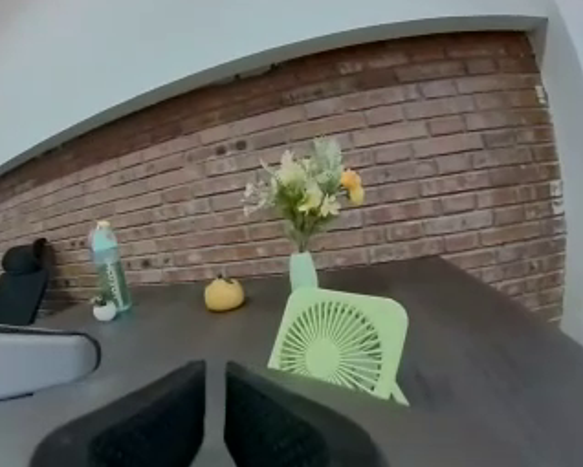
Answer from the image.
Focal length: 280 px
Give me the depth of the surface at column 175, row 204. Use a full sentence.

The range from the camera to the surface at column 175, row 204 is 933 mm.

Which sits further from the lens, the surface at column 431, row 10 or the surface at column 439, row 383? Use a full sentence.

Depth comparison of the surface at column 439, row 383 and the surface at column 431, row 10: the farther is the surface at column 431, row 10.

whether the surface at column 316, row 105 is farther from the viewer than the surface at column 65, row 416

Yes

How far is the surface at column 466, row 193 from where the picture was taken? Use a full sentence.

The camera is separated from the surface at column 466, row 193 by 840 mm.

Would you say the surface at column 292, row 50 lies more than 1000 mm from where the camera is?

No

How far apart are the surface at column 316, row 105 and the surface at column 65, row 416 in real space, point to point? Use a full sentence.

The actual distance between the surface at column 316, row 105 and the surface at column 65, row 416 is close to 969 mm.

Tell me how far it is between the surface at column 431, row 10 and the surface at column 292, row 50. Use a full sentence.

Taking depth into account, the surface at column 431, row 10 and the surface at column 292, row 50 are 421 mm apart.

